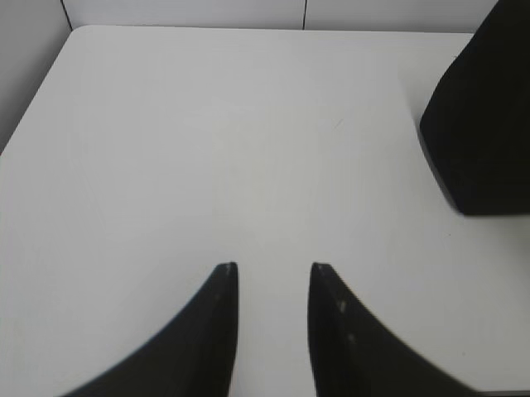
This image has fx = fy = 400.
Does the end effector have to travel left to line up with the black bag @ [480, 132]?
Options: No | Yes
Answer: No
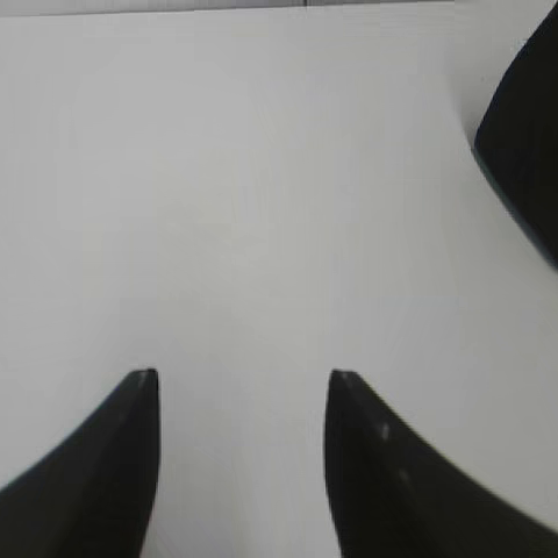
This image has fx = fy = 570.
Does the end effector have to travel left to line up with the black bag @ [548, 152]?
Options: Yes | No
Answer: No
